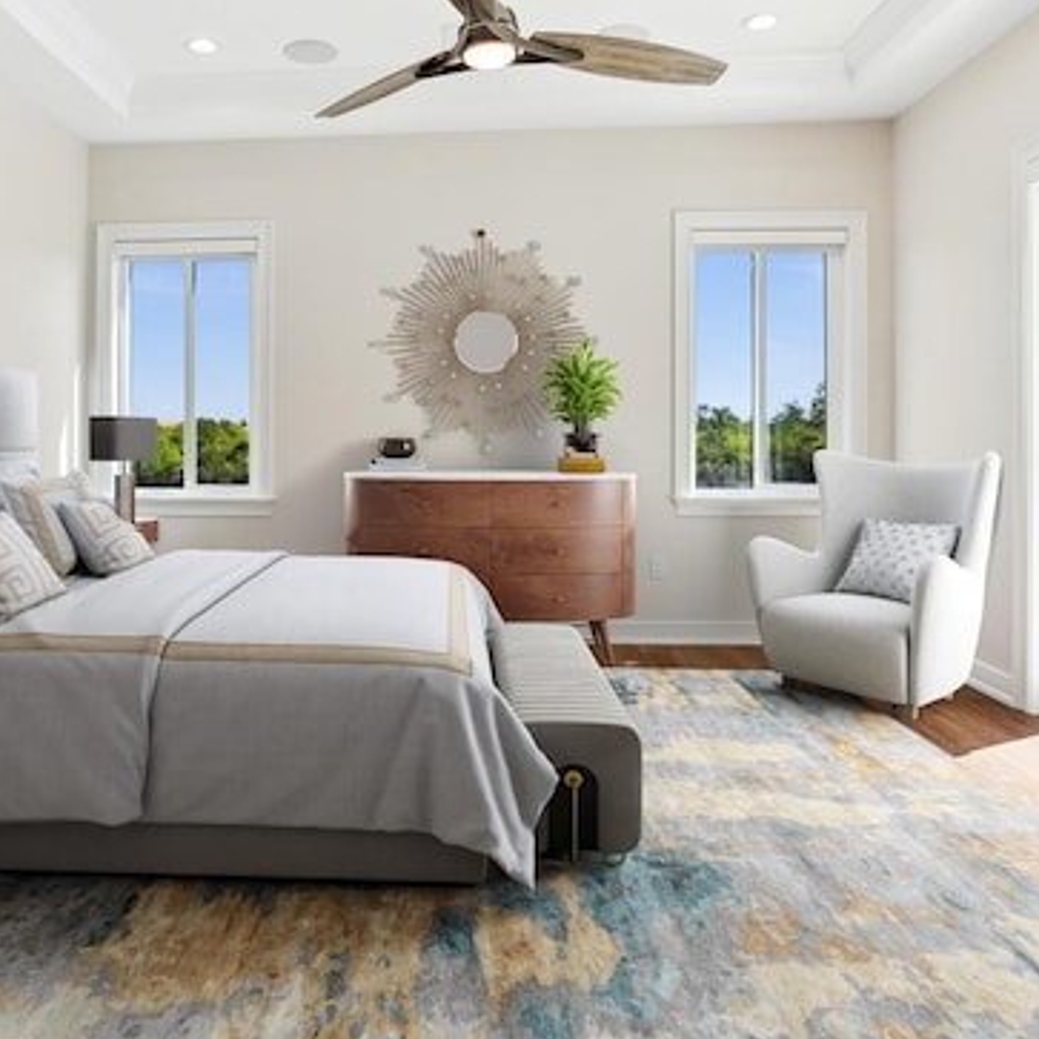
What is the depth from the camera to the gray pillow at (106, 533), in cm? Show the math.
Edges: (76, 499), (110, 576)
Actual size across the view ≈ 30.3 cm
Size in pixels = √((110 - 76)² + (576 - 499)²) = 84 px
Focal length ≈ 890 px
Distance = focal length × actual size / size in pixels = 890 × 30.3 / 84 = 321.0 cm
